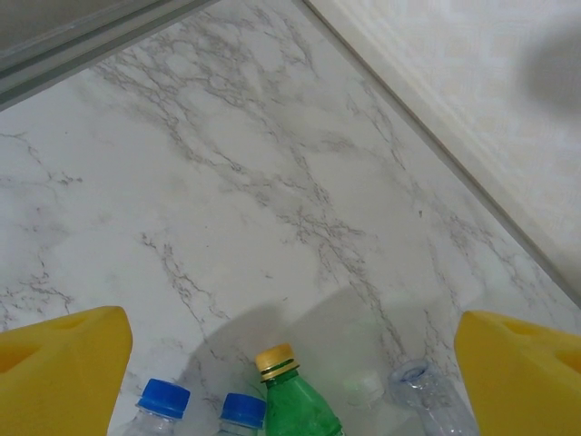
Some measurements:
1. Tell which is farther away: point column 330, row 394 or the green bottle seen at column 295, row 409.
Point column 330, row 394
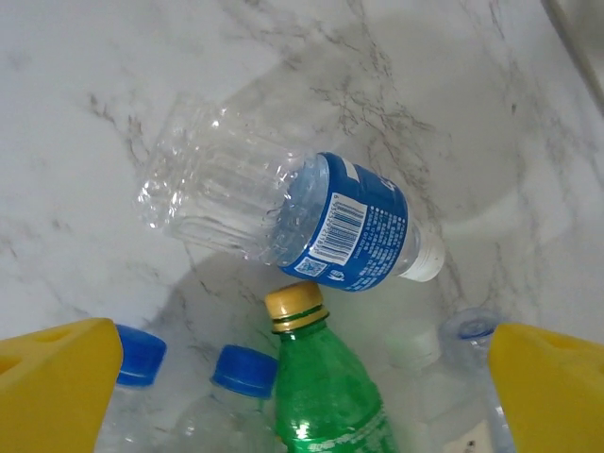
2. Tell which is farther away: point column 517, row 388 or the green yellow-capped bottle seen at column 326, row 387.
The green yellow-capped bottle seen at column 326, row 387
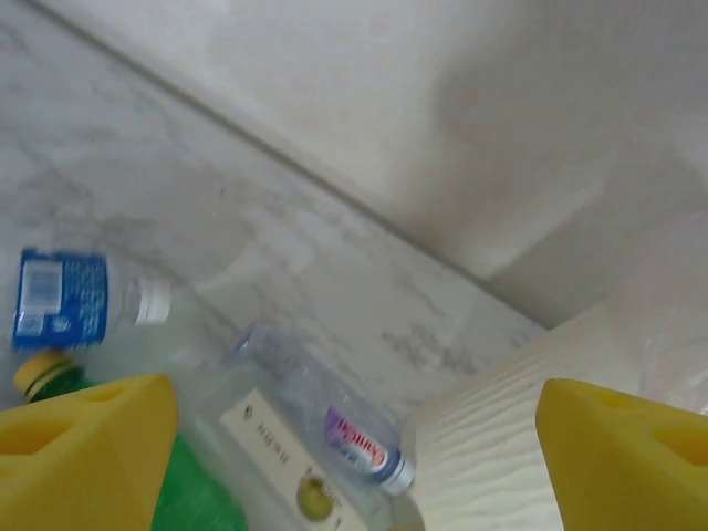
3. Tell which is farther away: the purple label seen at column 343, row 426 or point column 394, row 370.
Point column 394, row 370
